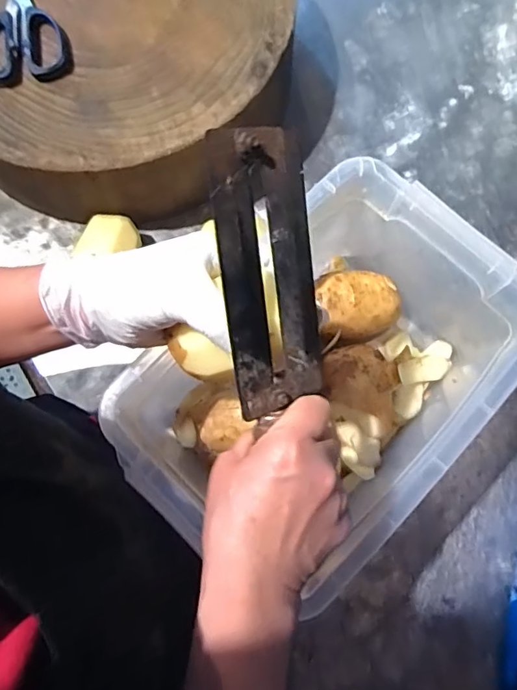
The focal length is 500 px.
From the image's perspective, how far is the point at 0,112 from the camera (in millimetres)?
474

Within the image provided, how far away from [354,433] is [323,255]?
0.663 feet

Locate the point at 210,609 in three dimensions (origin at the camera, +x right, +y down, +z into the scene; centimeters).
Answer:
(-2.5, 13.7, 25.8)

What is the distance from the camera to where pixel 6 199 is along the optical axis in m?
0.570

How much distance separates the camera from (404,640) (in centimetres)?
47.2

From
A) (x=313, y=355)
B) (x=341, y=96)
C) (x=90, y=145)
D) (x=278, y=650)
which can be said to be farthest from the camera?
(x=341, y=96)

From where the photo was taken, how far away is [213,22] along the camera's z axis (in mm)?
493

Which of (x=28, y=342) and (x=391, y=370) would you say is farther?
(x=391, y=370)

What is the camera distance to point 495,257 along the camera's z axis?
404 millimetres

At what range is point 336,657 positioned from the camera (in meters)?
0.467

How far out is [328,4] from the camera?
63.4cm

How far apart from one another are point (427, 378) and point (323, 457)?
0.862 ft

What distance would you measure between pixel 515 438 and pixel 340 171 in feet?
1.071

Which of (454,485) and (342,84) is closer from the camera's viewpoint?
(454,485)

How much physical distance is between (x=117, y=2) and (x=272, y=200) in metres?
0.383

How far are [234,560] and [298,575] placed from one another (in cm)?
3.9

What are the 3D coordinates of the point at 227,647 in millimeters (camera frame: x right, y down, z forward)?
(-15, 152, 251)

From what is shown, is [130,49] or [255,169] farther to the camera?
[130,49]

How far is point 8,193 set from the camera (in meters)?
0.550

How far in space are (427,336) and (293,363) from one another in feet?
0.927

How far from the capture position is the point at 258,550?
261 mm

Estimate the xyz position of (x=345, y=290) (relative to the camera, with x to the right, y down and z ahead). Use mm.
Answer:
(83, -53, 478)

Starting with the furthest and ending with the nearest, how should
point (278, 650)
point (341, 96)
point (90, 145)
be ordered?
point (341, 96) > point (90, 145) > point (278, 650)
